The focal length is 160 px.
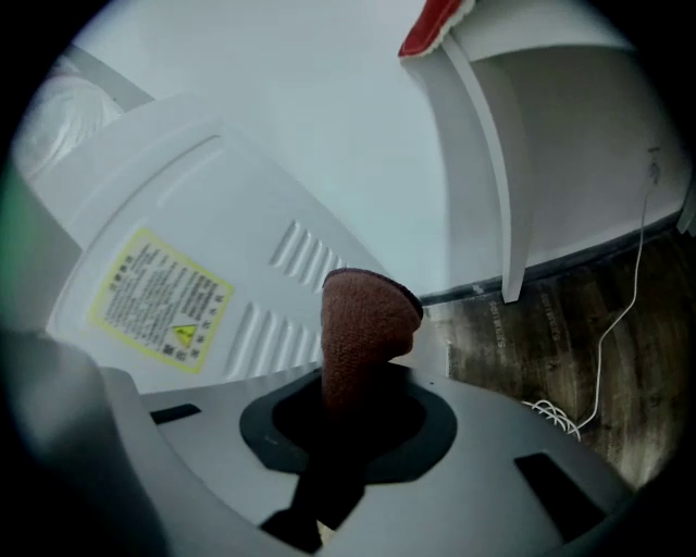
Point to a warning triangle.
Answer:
(181, 334)

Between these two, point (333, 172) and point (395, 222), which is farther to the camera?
point (395, 222)

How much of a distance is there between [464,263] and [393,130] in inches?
16.33

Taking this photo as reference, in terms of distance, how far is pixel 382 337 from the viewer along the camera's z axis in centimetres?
8.1

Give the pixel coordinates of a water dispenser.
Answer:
(272, 184)

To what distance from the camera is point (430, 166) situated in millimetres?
261

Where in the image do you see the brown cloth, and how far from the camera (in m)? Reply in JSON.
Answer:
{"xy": [364, 325], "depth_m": 0.081}

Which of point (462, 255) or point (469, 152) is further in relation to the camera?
point (462, 255)

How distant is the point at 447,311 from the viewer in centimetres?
61.0

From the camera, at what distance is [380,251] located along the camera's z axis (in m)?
0.484

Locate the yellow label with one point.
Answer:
[161,293]

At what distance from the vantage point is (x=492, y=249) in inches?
14.85

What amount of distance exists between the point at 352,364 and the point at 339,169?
0.350 m

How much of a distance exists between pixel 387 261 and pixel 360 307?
17.65 inches

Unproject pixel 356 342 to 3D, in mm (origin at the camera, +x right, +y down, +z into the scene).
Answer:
(2, 31, 77)

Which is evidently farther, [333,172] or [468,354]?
[468,354]

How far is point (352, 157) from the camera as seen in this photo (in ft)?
0.902

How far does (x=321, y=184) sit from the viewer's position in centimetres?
33.2

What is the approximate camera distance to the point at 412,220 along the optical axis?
371mm

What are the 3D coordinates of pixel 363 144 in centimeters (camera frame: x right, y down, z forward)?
(2.2, -24.9, 25.0)

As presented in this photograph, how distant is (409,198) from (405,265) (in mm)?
235
